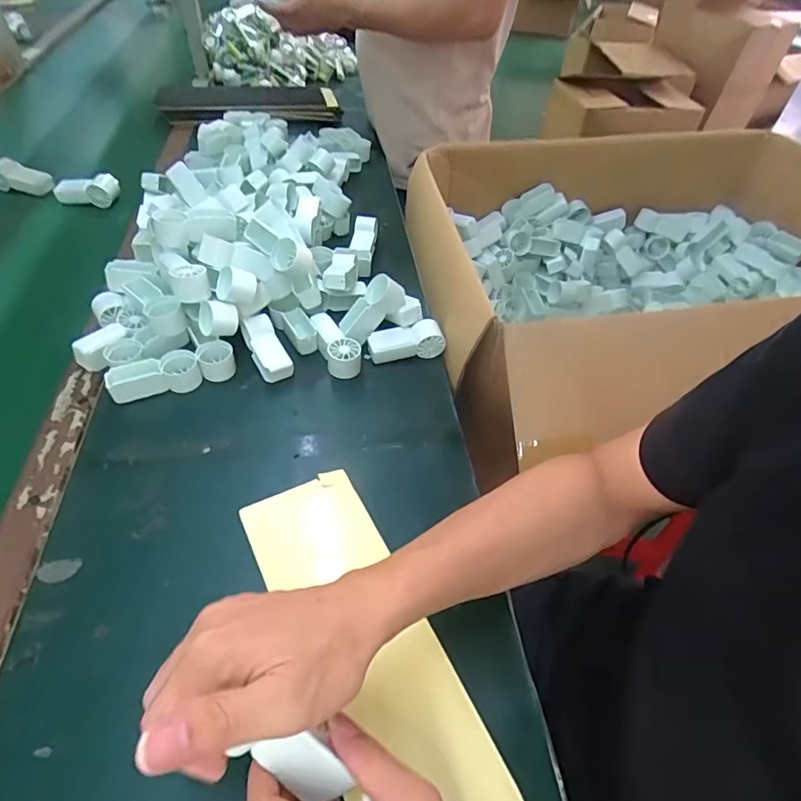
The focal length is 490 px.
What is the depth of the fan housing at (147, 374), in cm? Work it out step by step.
Edge pixels: (107, 391), (199, 366)
Physical size ≈ 10.6 cm
Apparent size = √((199 - 107)² + (391 - 366)²) = 95 px
Depth = focal length × physical size / apparent size = 490 × 10.6 / 95 = 54.7 cm
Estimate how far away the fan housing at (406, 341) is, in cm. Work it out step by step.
Edge pixels: (369, 353), (443, 335)
Physical size ≈ 9.4 cm
Apparent size = √((443 - 369)² + (353 - 335)²) = 76 px
Depth = focal length × physical size / apparent size = 490 × 9.4 / 76 = 60.6 cm
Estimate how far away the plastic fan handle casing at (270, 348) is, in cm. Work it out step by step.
Edge pixels: (249, 317), (283, 380)
Physical size ≈ 8.5 cm
Apparent size = √((283 - 249)² + (380 - 317)²) = 72 px
Depth = focal length × physical size / apparent size = 490 × 8.5 / 72 = 57.8 cm
